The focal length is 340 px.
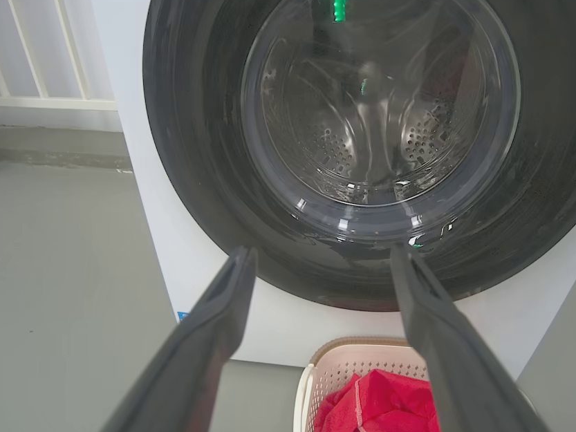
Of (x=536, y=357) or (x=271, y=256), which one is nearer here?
(x=271, y=256)

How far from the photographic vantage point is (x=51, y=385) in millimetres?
628

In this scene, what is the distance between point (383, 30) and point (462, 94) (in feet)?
0.352

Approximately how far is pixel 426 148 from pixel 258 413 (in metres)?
0.479

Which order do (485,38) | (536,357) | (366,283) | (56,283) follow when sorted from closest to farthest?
1. (485,38)
2. (366,283)
3. (536,357)
4. (56,283)

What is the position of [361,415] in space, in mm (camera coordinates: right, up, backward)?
(93, -250, -424)

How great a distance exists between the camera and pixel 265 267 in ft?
1.456

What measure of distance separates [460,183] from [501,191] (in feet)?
0.171

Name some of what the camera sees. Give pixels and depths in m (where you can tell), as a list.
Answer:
- glass (379, 96)
- door (322, 254): 0.427 m
- white railing (19, 99): 1.327 m
- low step (34, 144): 1.390 m

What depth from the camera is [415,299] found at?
0.080m

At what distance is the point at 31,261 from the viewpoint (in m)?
0.932

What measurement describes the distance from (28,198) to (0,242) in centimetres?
28.1

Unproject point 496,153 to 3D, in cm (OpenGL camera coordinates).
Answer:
(22.6, 6.7, -34.4)

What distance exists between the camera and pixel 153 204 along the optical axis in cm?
47.1

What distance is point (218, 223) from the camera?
1.388 ft

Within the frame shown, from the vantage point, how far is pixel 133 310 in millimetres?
766

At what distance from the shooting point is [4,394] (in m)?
0.616

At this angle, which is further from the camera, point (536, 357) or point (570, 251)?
point (536, 357)
